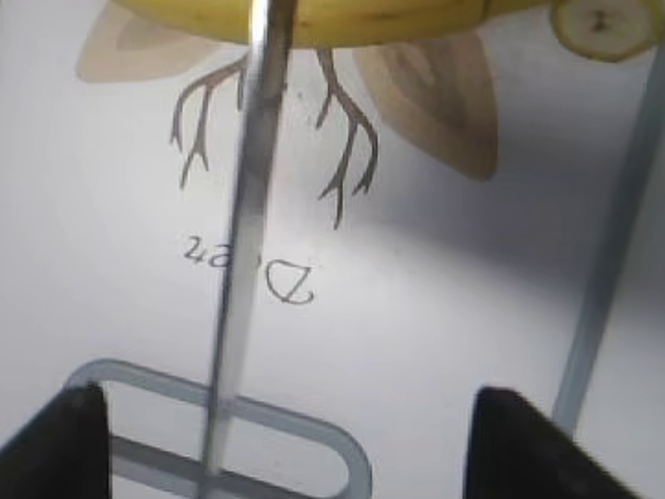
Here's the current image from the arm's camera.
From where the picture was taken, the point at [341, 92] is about 27.7 cm away.
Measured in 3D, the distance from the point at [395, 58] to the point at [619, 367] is 11.7 cm.
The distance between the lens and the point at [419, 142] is 27.7 cm.
